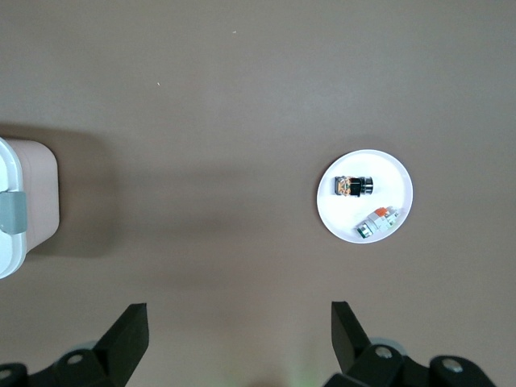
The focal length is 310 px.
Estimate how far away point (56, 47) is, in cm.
56.4
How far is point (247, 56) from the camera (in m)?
0.565
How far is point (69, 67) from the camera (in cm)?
57.0
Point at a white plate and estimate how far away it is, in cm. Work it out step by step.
Position in the image: (341, 213)
Endpoints: (317, 196), (412, 196)
Size in pixels = 412 - 317 = 95 px
Real size ~ 18.5 cm
Depth = focal length * real size / size in pixels = 310 * 18.5 / 95 = 60.4 cm
